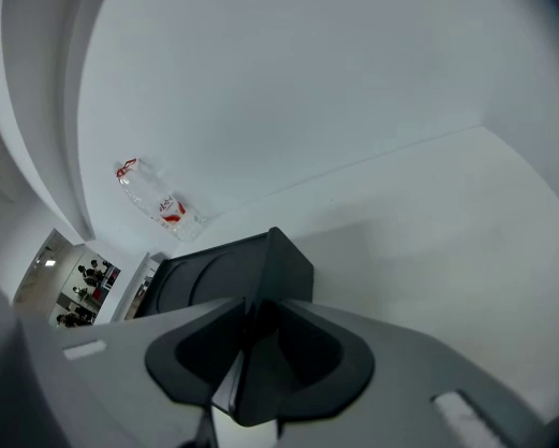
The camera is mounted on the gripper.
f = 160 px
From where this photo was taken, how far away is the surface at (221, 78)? The depth of the surface at (221, 78) is 0.189 m.
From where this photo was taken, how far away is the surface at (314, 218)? The depth of the surface at (314, 218) is 0.246 m.
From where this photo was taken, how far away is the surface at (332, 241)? The depth of the surface at (332, 241) is 0.208 m.
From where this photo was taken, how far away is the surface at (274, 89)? The depth of the surface at (274, 89) is 0.198 m.
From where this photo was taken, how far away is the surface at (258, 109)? The depth of the surface at (258, 109) is 0.225 m.
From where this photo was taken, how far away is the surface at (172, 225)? The depth of the surface at (172, 225) is 0.390 m.
